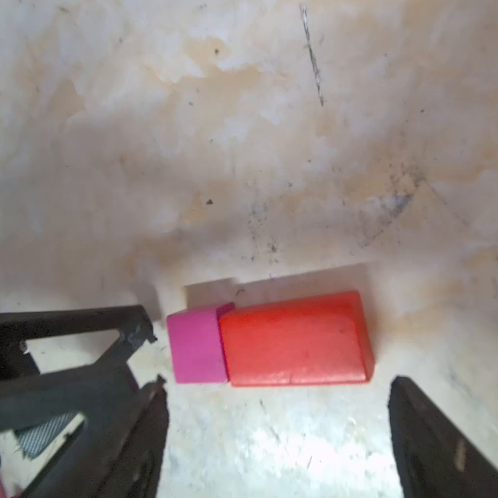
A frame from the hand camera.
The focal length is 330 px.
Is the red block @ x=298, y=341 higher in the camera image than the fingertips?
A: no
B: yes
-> B: yes
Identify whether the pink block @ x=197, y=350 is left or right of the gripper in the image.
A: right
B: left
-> B: left
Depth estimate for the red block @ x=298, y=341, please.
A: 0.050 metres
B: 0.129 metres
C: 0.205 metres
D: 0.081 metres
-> B: 0.129 metres
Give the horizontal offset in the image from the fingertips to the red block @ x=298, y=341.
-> right by 0.009 metres
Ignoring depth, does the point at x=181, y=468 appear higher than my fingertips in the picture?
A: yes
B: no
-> B: no
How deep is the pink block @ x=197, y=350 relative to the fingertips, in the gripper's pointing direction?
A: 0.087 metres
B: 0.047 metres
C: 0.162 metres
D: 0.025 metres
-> B: 0.047 metres
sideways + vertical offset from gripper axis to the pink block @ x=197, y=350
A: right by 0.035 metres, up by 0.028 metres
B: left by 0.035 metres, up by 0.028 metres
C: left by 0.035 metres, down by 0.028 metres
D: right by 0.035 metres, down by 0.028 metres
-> C: left by 0.035 metres, down by 0.028 metres
